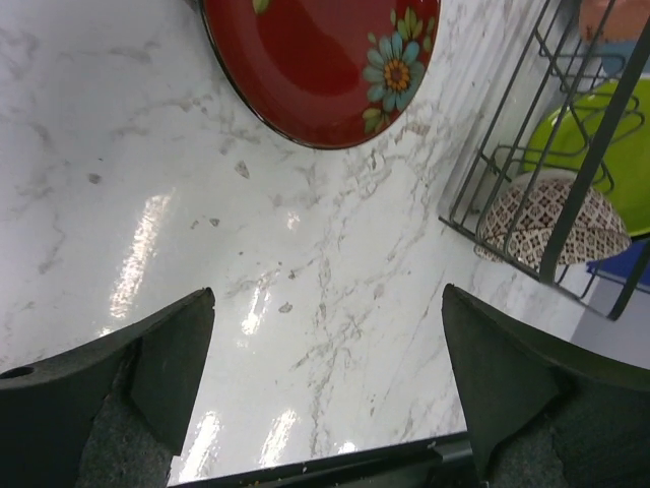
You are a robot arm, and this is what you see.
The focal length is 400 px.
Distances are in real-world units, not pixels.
A straight line from the spot at (326, 428) to the spot at (25, 454) would be 32.8 cm long.
The distance between the lens and the spot at (205, 442) is 27.6 cm.
Out of the spot at (25, 454) and the spot at (572, 211), the one further from the camera is the spot at (572, 211).
Of the spot at (326, 428) and the spot at (55, 377), the camera is closer to the spot at (55, 377).
From the look of it, the spot at (241, 111) is 21.5 cm from the camera.
The distance from the camera to the spot at (26, 368) is 7.5 cm.
